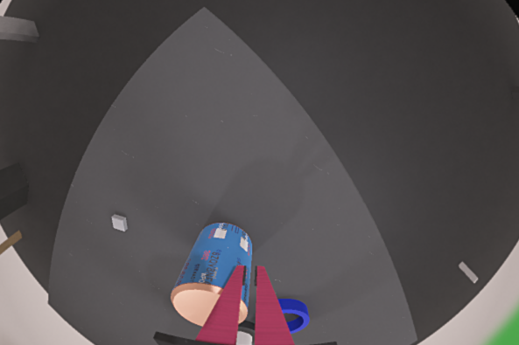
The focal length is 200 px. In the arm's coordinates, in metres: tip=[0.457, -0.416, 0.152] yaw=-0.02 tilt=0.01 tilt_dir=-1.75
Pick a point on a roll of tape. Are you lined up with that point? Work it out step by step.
Roll of tape: at (298, 309)
Where the gripper would land: (254, 221)
Gap right in the picture ≈ 0.077 m
Gap up in the picture ≈ -0.157 m
Picture right, in the arm's axes = (cos(yaw), sin(yaw)) = (cos(-0.02), sin(-0.02)) = (1.000, -0.020)
Picture up, in the arm's axes = (-sin(yaw), cos(yaw)) = (0.020, 1.000)
Move = gap right · picture right + gap up · picture up = 0.077 · (1.000, -0.020) + (-0.157) · (0.020, 1.000) = (0.074, -0.159) m
New position = tip + move = (0.457, -0.416) + (0.074, -0.159) = (0.531, -0.575) m
Length of the move = √(0.074² + (-0.159)²) = 0.175 m
Lined up (within 0.02 m)? 0.175 ≥ 0.02, so no
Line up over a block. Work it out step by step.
Block: at (119, 223)
Where the gripper would land: (254, 221)
Gap right in the picture ≈ -0.200 m
Gap up in the picture ≈ -0.014 m
Picture right, in the arm's axes = (cos(yaw), sin(yaw)) = (cos(-0.02), sin(-0.02)) = (1.000, -0.020)
Picture up, in the arm's axes = (-sin(yaw), cos(yaw)) = (0.020, 1.000)
Move = gap right · picture right + gap up · picture up = -0.200 · (1.000, -0.020) + (-0.014) · (0.020, 1.000) = (-0.200, -0.010) m
New position = tip + move = (0.457, -0.416) + (-0.200, -0.010) = (0.257, -0.426) m
Length of the move = √((-0.200)² + (-0.010)²) = 0.200 m
Lined up already (within 0.02 m)? 0.200 ≥ 0.02, so no
